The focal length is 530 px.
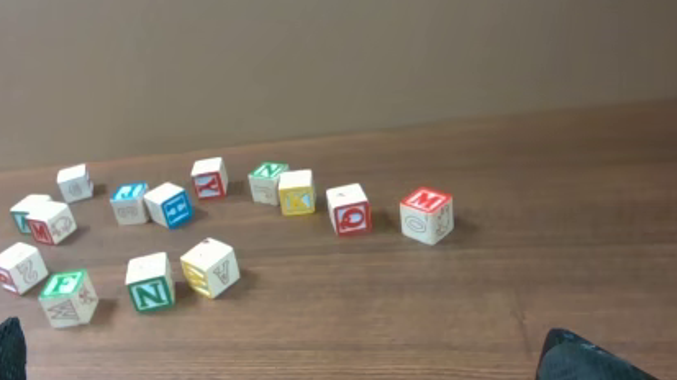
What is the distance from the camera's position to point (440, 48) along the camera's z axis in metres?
0.57

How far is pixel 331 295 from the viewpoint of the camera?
0.38 meters

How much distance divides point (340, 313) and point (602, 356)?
28.9 cm

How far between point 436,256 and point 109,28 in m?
0.43

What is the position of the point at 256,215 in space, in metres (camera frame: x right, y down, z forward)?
(-0.077, 0.023, 0.490)

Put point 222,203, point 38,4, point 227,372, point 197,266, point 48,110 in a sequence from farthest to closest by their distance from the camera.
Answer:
point 48,110, point 38,4, point 222,203, point 197,266, point 227,372

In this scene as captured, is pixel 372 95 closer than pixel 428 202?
No

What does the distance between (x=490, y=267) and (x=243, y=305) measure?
177mm

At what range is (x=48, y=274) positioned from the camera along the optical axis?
447 millimetres

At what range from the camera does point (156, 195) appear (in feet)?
1.60

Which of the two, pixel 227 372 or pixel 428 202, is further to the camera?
pixel 428 202

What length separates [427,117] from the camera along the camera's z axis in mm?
613

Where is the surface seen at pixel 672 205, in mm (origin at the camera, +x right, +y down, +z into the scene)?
(249, 11, 427)

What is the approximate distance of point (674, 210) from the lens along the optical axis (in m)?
0.42

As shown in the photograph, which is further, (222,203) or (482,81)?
(482,81)

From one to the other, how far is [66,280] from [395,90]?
386mm

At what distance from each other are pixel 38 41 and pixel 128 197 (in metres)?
0.25

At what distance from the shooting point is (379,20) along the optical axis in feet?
1.83

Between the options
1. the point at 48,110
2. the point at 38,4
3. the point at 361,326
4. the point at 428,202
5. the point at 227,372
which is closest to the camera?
the point at 227,372

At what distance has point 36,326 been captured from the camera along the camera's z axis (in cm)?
39.0

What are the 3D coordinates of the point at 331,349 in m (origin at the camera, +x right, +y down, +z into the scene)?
(-0.005, 0.100, 0.340)

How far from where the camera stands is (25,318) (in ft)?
1.31

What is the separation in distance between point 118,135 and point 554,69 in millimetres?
508
